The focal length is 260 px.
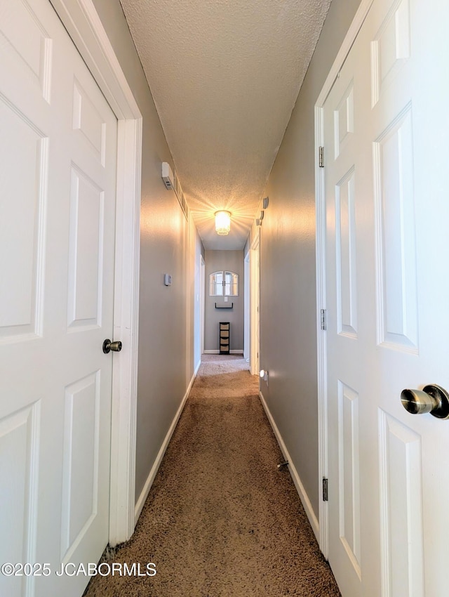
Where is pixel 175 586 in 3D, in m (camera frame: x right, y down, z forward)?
(-0.19, 1.11, 1.01)

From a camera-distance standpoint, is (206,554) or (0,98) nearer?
(0,98)

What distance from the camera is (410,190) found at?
0.62 meters

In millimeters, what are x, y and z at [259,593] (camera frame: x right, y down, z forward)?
(132, 1121, 993)

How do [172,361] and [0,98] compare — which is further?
[172,361]

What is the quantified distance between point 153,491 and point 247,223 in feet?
11.4

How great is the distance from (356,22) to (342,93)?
0.61 ft

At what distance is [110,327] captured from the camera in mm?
1198

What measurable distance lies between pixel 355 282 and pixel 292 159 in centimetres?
118

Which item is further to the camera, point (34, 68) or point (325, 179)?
point (325, 179)

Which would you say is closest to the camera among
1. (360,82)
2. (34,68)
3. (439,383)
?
(439,383)

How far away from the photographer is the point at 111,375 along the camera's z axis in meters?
1.21

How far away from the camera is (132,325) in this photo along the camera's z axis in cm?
125

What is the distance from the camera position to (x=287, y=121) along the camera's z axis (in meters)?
1.80

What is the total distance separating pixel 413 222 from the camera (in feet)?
1.98

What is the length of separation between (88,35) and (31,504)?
57.5 inches

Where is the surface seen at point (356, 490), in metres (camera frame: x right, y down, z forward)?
(0.44, 0.64, 0.87)

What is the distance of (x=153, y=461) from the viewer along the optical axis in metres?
1.64

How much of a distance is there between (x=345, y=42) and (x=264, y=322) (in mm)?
2229

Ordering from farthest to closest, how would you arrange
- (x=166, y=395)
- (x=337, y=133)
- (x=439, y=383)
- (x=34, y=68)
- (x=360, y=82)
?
(x=166, y=395) > (x=337, y=133) > (x=360, y=82) > (x=34, y=68) > (x=439, y=383)

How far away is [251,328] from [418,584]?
3721mm

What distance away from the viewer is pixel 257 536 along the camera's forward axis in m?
1.24

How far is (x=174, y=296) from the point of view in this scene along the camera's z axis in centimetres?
236
